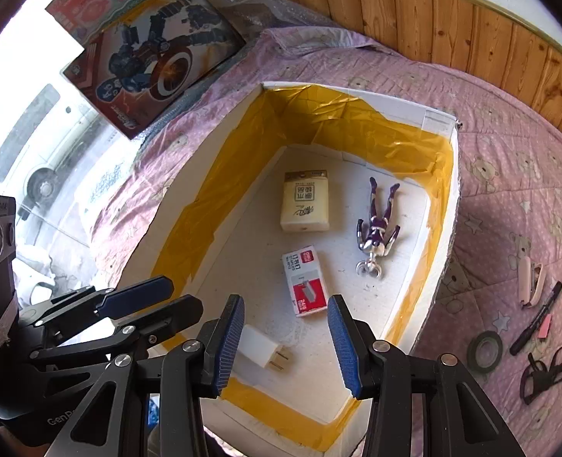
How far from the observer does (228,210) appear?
28.8 centimetres

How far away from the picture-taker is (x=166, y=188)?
38.9cm

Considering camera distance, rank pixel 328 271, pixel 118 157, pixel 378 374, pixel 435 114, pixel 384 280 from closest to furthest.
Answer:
pixel 378 374, pixel 435 114, pixel 384 280, pixel 328 271, pixel 118 157

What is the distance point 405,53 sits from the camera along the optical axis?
1.336 feet

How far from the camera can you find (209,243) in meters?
0.278

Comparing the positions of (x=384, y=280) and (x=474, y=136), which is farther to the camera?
(x=474, y=136)

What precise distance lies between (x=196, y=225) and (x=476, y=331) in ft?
1.093

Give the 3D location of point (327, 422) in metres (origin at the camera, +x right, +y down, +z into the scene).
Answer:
(0.047, 0.194, 0.176)

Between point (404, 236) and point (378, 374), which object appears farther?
point (404, 236)

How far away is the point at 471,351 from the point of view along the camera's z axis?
6.34 inches

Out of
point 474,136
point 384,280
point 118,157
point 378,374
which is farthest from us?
point 118,157

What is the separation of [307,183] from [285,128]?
0.297 feet

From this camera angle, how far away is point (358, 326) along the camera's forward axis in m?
0.089

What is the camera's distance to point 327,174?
30.4cm

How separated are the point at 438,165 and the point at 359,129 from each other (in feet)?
0.320

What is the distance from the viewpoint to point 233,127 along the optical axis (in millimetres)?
246

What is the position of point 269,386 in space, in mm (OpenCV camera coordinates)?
(-12, 165, 210)

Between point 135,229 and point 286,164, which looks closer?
point 286,164

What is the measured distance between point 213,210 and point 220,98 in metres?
0.345

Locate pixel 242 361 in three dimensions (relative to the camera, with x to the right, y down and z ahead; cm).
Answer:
(-4.2, 14.6, 22.9)

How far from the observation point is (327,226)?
10.20 inches

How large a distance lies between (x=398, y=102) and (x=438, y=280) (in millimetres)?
169

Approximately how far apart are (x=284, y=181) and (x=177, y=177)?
150mm
